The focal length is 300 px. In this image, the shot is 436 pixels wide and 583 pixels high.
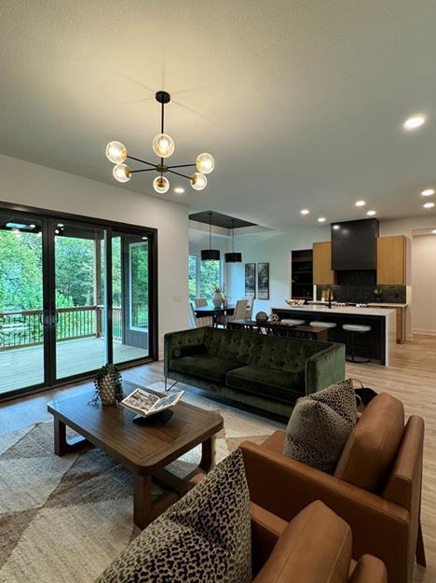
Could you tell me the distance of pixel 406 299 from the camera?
676cm

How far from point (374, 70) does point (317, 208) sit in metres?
4.06

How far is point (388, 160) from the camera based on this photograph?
3660mm

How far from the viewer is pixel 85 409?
2.47 meters

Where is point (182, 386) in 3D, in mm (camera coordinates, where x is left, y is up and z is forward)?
(489, -1301, 4225)

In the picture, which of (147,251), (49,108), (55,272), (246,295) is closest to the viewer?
(49,108)

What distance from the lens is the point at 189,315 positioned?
20.3 ft

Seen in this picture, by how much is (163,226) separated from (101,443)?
4.16 metres

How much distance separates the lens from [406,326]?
22.7ft

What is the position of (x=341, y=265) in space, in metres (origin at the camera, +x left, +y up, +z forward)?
(-2.96, 0.63, 7.18)

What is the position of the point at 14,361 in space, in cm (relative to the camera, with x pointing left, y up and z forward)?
(265, -90, 404)

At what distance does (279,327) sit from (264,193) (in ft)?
7.46

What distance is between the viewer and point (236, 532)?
73 cm

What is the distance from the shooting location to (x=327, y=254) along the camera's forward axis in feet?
24.8

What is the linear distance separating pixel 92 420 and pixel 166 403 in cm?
55

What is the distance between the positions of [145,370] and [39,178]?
10.2ft

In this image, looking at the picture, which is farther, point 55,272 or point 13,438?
point 55,272

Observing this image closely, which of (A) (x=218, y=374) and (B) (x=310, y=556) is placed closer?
(B) (x=310, y=556)

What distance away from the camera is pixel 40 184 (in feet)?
13.0

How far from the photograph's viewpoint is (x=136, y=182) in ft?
14.9

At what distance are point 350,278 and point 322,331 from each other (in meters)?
3.39

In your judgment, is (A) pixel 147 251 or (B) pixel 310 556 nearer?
(B) pixel 310 556

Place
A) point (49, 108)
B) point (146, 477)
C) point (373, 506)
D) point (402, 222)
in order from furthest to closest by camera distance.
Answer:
point (402, 222) > point (49, 108) > point (146, 477) > point (373, 506)
